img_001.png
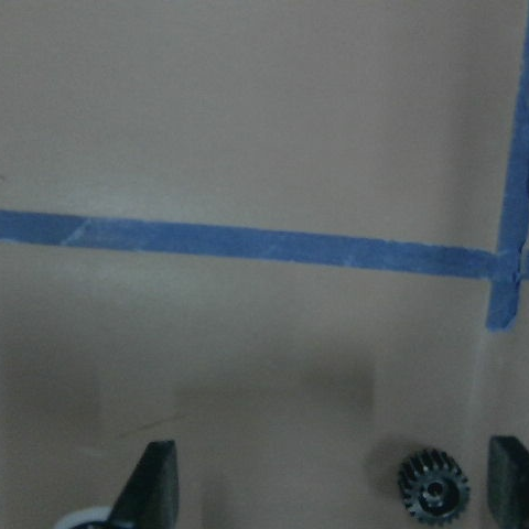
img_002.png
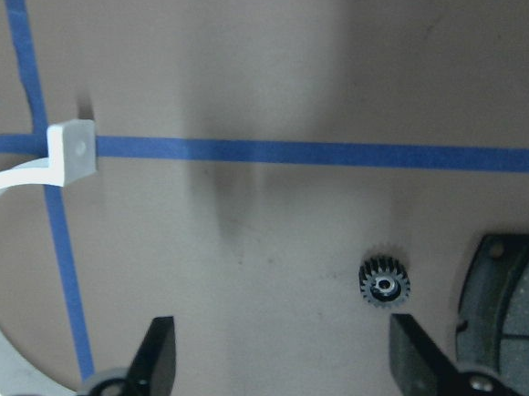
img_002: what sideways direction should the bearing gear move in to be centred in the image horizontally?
left
